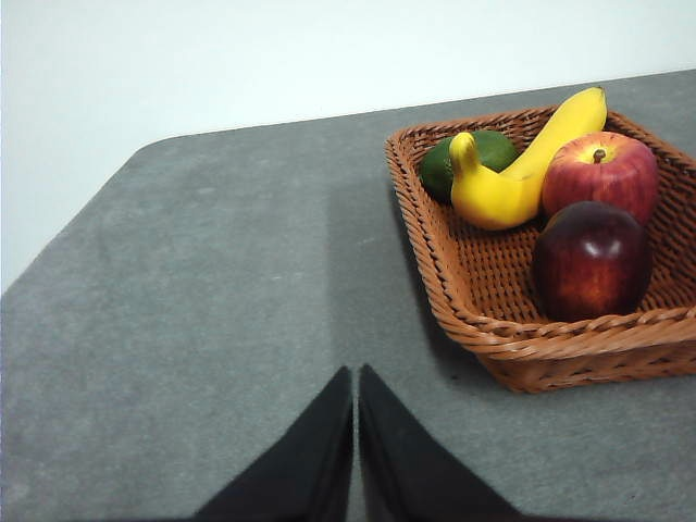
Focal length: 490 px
Query: Left or right: which way must the jaws travel to line up with the green fruit near (x=497, y=150)?
Result: right
Query: Can you tell me how I should move the hand, sideways, vertically and forward or back, to get to the red apple near (x=599, y=168)? No need to be exact.
Result: right: 15 cm; up: 2 cm; forward: 20 cm
Query: Does the yellow banana near (x=523, y=163) appear on the right-hand side relative to the gripper? (Y/N)
Result: Y
Query: does the tool need to go right to center on the plum near (x=591, y=261)
(Y/N)
Result: Y
Query: What lateral offset do the fingertips have to make up to be aligned with the brown wicker basket near (x=479, y=300)? No need to be exact.
Result: right: 8 cm
Query: Project the fingertip-to-brown wicker basket near (x=479, y=300) vector onto the approach axis: how long is it? No need to be exact.
Result: 18 cm
